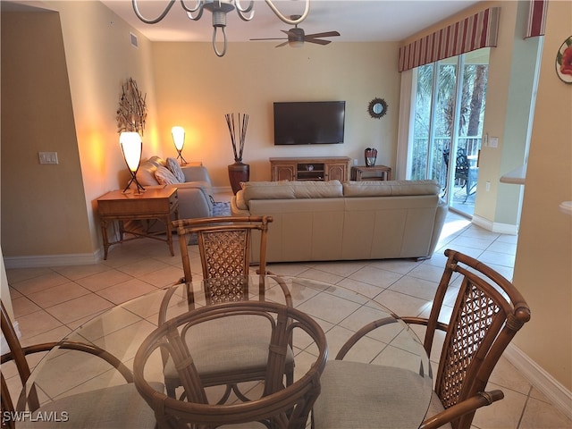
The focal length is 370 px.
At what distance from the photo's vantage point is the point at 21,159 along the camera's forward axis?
3.37 m

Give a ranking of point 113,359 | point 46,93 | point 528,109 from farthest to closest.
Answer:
point 528,109 > point 46,93 > point 113,359

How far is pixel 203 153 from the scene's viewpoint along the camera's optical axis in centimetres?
686

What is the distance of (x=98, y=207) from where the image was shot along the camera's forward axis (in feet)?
11.8

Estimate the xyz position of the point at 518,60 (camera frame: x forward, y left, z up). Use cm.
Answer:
(401, -253, 168)

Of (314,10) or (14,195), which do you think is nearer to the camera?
(14,195)

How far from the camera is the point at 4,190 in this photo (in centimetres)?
341

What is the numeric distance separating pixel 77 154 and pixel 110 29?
192cm

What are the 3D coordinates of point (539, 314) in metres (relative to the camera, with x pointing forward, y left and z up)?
(1.90, -1.30, -0.51)

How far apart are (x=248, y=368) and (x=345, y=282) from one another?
69.9 inches

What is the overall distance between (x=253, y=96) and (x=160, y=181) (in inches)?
120

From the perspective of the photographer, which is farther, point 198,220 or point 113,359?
point 198,220

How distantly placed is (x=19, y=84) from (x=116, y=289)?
1.99 meters

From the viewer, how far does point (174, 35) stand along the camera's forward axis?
5.92 meters

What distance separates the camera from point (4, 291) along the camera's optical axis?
7.34ft

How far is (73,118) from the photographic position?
3.31m

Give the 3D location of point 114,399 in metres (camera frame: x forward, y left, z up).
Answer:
(1.23, 0.57, -0.62)

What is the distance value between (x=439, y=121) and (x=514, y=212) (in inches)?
85.9

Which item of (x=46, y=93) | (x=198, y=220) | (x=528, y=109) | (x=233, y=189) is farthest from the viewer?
(x=233, y=189)

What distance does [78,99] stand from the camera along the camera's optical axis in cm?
340

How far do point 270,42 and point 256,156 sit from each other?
6.63ft

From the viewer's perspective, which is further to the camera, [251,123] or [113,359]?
[251,123]

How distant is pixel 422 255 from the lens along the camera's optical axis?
354cm
